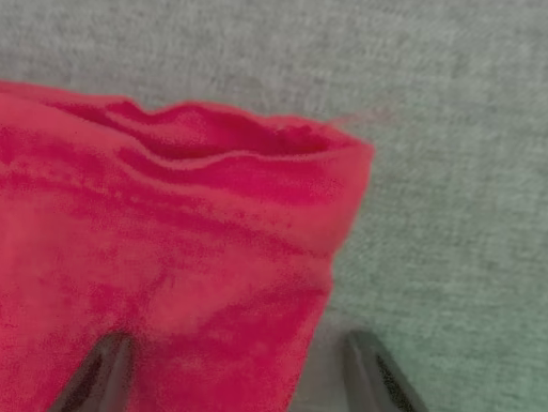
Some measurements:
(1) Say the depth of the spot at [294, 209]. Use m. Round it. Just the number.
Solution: 0.09
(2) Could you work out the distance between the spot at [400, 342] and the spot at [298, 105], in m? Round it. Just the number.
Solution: 0.05
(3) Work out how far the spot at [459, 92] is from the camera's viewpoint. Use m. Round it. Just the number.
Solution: 0.10
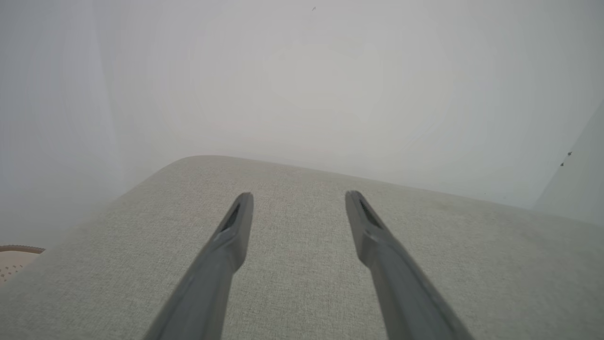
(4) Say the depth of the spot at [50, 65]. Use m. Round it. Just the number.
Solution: 0.52
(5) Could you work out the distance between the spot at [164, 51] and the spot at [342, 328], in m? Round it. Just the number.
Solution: 0.71
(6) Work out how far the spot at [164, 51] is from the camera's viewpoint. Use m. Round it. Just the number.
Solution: 0.60
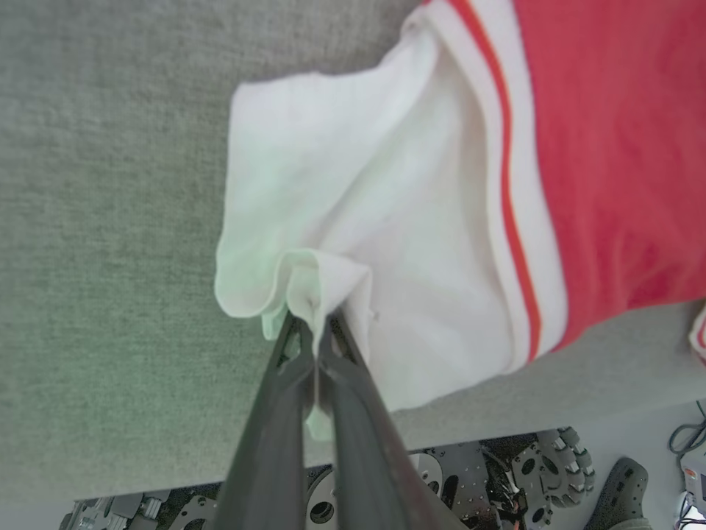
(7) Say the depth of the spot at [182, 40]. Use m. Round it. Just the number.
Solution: 0.06
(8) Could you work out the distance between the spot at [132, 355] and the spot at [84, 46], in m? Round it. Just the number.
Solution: 0.07
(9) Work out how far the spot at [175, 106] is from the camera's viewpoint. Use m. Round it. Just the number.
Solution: 0.07
